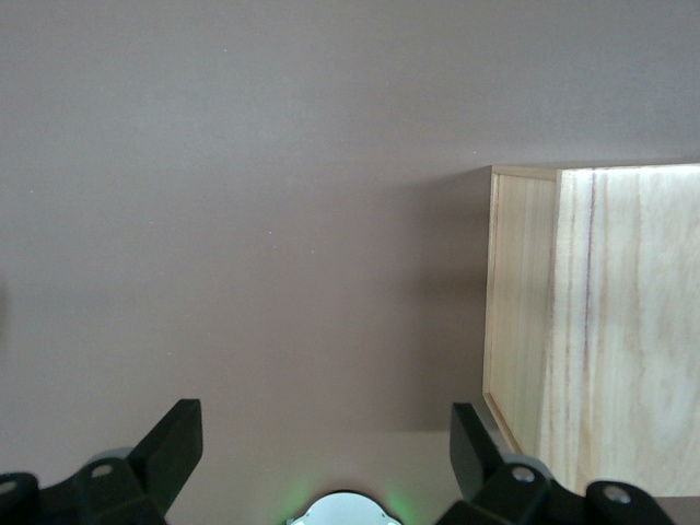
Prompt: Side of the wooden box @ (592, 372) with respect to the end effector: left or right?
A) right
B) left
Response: A

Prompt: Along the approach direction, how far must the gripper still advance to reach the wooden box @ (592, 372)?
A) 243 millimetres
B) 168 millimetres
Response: A

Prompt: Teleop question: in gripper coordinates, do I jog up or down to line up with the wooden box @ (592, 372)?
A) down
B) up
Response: A

